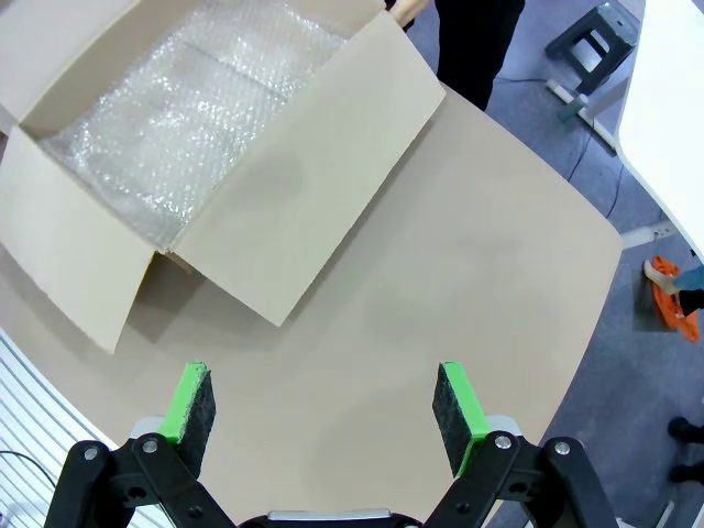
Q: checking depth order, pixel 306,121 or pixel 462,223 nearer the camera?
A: Pixel 306,121.
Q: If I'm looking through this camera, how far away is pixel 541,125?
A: 61.4 inches.
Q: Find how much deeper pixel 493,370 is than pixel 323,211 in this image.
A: 2.3 inches.
